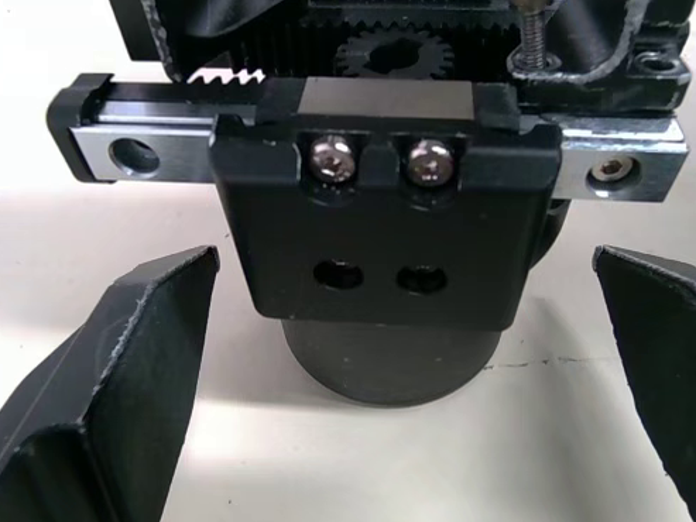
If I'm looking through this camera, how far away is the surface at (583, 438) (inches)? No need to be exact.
It's roughly 4 in from the lens.
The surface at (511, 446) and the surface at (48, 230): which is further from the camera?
The surface at (48, 230), by depth.
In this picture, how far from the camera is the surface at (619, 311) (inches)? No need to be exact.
The surface at (619, 311) sits about 4 in away.
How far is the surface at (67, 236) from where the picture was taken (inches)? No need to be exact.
About 5 in.
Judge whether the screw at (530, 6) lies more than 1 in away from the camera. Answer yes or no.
yes
